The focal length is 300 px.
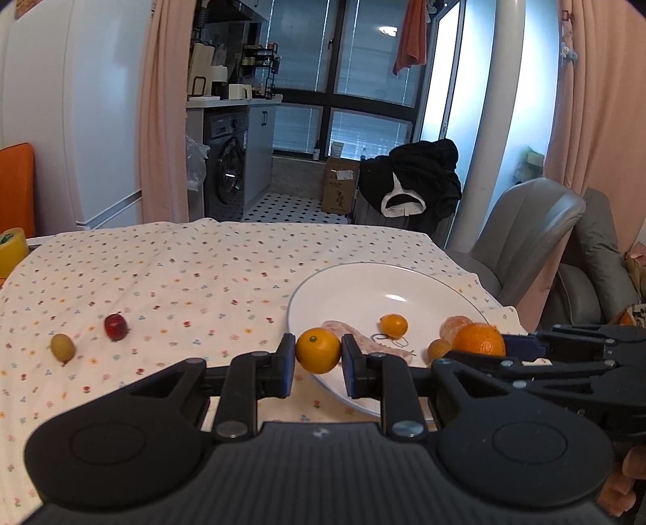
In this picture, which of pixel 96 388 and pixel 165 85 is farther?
pixel 165 85

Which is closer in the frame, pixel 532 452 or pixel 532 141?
pixel 532 452

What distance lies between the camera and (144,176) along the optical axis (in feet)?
3.220

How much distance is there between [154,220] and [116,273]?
0.892 m

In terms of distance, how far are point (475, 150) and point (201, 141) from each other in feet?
4.349

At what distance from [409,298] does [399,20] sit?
9.124 feet

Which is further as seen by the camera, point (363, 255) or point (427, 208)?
point (427, 208)

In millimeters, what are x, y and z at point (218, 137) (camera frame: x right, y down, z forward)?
(-572, -751, 1512)

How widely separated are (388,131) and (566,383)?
2.787 m

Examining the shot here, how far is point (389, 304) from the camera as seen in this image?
329 millimetres

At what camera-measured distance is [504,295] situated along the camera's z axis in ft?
2.849

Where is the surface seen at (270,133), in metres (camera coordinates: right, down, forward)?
(-0.430, -1.191, 2.414)

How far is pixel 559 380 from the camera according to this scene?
0.319 feet

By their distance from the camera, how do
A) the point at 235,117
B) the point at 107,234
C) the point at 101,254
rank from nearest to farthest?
the point at 101,254 < the point at 107,234 < the point at 235,117

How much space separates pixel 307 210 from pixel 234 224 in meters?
2.087

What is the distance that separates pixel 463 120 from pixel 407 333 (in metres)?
1.535

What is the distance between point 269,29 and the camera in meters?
2.123

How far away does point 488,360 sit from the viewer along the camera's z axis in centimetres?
14.9

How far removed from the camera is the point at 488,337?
0.170 meters

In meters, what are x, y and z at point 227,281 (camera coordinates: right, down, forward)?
(-0.107, 0.013, 0.338)

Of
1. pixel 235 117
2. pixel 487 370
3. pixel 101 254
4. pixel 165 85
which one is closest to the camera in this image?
pixel 487 370

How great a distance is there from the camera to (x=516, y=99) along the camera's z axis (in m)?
0.877

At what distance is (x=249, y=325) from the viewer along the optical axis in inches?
11.35
